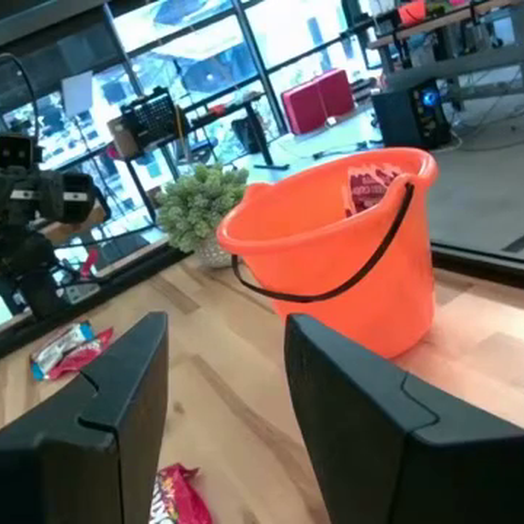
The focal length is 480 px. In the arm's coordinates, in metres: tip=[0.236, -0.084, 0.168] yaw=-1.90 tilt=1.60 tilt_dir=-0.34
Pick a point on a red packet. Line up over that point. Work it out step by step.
Red packet: pixel (169, 502)
Spot straight below the gripper: below the picture
Offset right in the picture ~ -0.098 m
Offset up in the picture ~ 0.139 m
Picture right, in the arm's axes = (cos(yaw), sin(yaw)) = (cos(-1.90), sin(-1.90)) = (-0.323, -0.946)
Picture up, in the arm's axes = (-sin(yaw), cos(yaw)) = (0.946, -0.323)
Move = offset right * picture right + offset up * picture up = -0.098 * (-0.323, -0.946) + 0.139 * (0.946, -0.323) = (0.163, 0.048) m
New position = tip + move = (0.236, -0.084) + (0.163, 0.048) = (0.399, -0.036) m
Distance to move = sqrt(0.163**2 + 0.048**2) = 0.170 m
Lined up before moving (within 0.02 m)? 0.170 >= 0.02, so no
